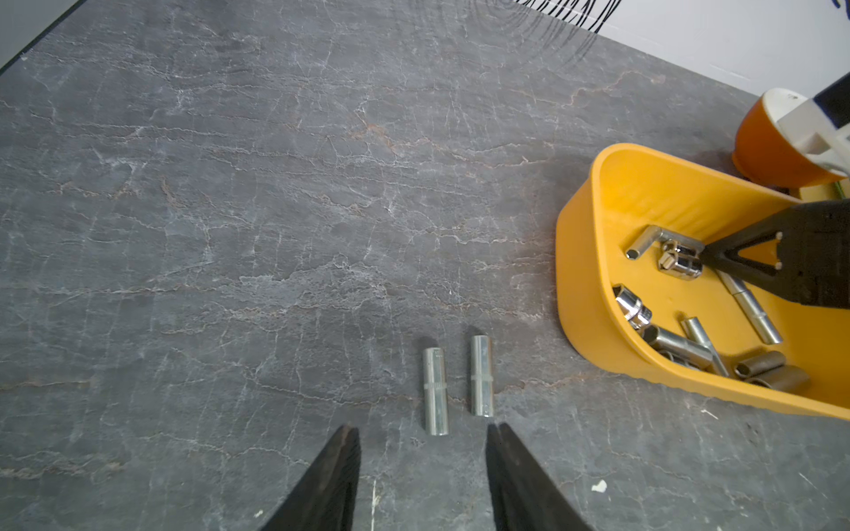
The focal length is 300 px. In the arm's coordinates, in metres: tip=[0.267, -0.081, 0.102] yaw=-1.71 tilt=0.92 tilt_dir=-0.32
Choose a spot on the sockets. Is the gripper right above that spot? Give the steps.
Sockets: pixel (435, 390)
Going straight down, the gripper lands at: (386, 425)
Error right in the image ~ 0.028 m
Error up in the image ~ 0.018 m
Image right, in the arm's axes = (cos(yaw), sin(yaw)) = (cos(-1.71), sin(-1.71)) = (-0.139, -0.990)
Image up, in the arm's axes = (-sin(yaw), cos(yaw)) = (0.990, -0.139)
Move = error right * image right + error up * image up = 0.028 * (-0.139, -0.990) + 0.018 * (0.990, -0.139) = (0.014, -0.030) m
Target = tip + move = (0.267, -0.081) + (0.014, -0.030) = (0.281, -0.111) m
Distance to move = sqrt(0.014**2 + (-0.030)**2) = 0.033 m
Lined up (within 0.02 m)? 0.033 >= 0.02, so no
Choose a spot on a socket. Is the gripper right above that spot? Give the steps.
Socket: pixel (681, 263)
Going straight down, the gripper lands at: (386, 425)
Error right in the image ~ 0.252 m
Error up in the image ~ 0.119 m
Image right, in the arm's axes = (cos(yaw), sin(yaw)) = (cos(-1.71), sin(-1.71)) = (-0.139, -0.990)
Image up, in the arm's axes = (-sin(yaw), cos(yaw)) = (0.990, -0.139)
Move = error right * image right + error up * image up = 0.252 * (-0.139, -0.990) + 0.119 * (0.990, -0.139) = (0.083, -0.266) m
Target = tip + move = (0.267, -0.081) + (0.083, -0.266) = (0.350, -0.347) m
Distance to move = sqrt(0.083**2 + (-0.266)**2) = 0.279 m
Lined up (within 0.02 m)? 0.279 >= 0.02, so no
